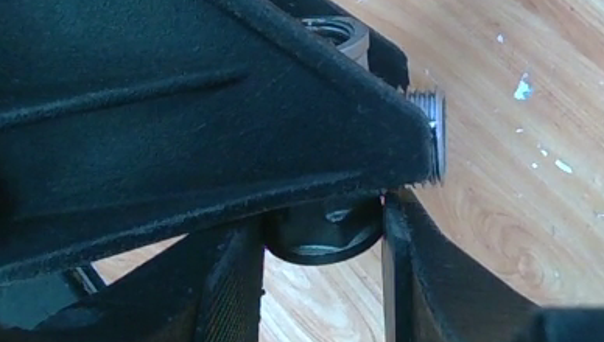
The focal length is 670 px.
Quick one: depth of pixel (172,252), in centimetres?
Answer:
10.5cm.
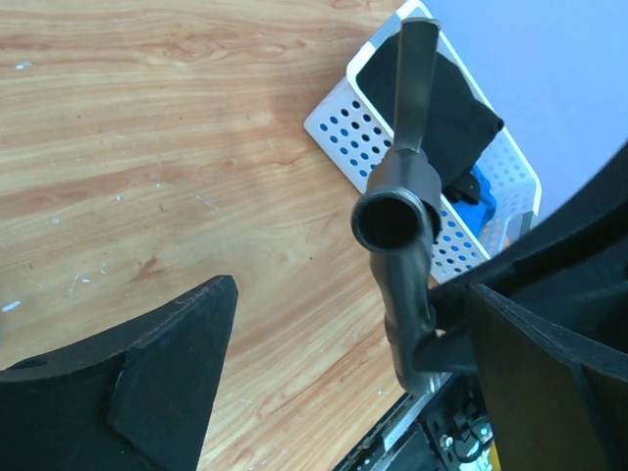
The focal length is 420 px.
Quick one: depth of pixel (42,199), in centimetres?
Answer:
26.9cm.
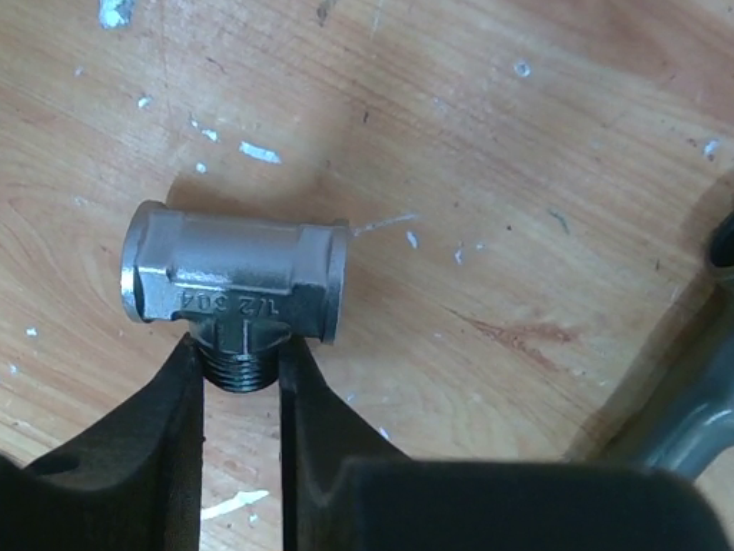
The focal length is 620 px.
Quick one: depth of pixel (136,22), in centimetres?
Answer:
11.6cm.
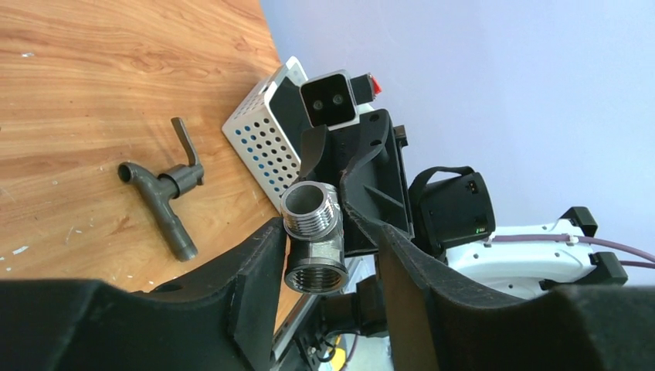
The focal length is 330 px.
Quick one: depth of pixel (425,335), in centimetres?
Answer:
7.6cm.
